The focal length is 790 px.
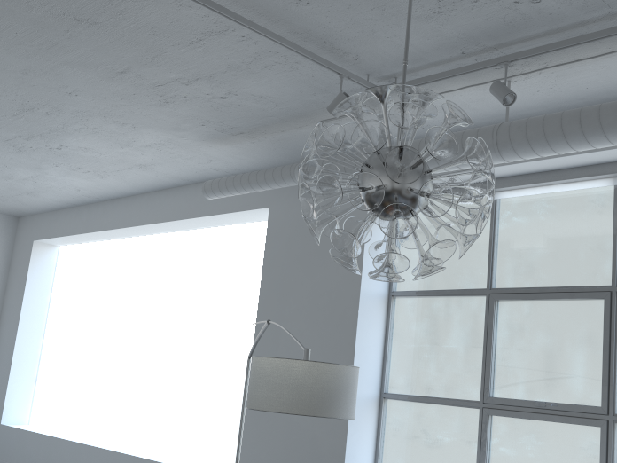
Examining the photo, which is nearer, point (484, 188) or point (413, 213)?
point (413, 213)

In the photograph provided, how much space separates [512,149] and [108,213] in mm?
5672

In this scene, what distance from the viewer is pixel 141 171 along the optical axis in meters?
7.51

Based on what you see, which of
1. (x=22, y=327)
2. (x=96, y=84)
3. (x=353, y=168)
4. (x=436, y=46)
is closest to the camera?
(x=353, y=168)

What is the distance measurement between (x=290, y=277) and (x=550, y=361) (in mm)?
11924

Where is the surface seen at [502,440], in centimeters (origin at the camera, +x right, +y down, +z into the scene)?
(399, 430, 1609)

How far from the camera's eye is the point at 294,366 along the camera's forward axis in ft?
9.66

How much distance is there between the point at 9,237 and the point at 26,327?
1.31m

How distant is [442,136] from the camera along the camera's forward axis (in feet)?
6.56

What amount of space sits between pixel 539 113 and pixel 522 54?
103cm

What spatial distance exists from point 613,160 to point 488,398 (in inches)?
69.1

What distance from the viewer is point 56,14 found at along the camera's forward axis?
4.34 meters

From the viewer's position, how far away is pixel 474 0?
145 inches

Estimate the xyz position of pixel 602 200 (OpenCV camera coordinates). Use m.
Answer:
(6.95, -0.74, 18.39)

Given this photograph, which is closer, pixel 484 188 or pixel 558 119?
pixel 484 188

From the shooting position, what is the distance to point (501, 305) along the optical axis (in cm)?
1692

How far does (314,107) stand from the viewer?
5.32 metres

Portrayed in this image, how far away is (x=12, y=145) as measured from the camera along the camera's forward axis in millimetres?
7096

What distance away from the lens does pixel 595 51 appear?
13.3 feet

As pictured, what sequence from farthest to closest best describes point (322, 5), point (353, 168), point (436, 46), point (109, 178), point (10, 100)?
point (109, 178) > point (10, 100) > point (436, 46) > point (322, 5) > point (353, 168)

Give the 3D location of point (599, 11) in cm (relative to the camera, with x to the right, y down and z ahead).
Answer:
(137, -103, 365)

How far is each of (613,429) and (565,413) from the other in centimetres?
31
